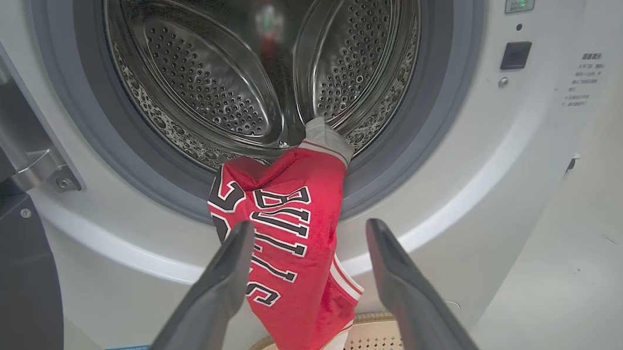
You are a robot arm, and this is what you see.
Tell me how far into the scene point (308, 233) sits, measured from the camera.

0.252 meters

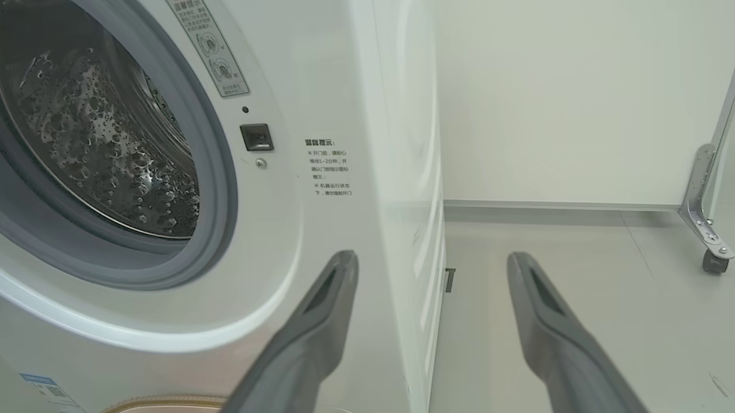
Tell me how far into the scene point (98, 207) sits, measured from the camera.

0.509 meters

